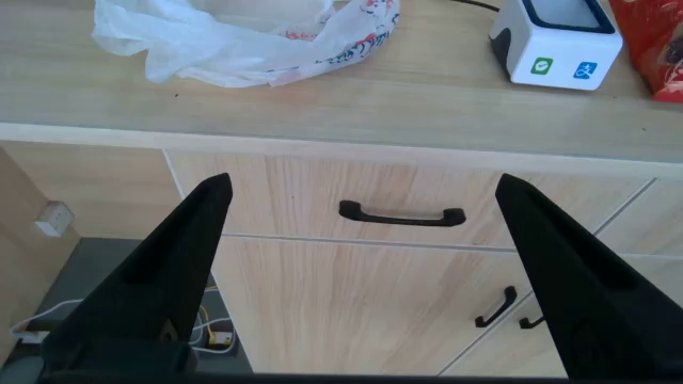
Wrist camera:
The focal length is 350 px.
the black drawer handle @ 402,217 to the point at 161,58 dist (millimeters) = 256
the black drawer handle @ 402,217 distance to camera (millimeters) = 369
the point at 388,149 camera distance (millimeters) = 298
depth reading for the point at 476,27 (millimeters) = 463
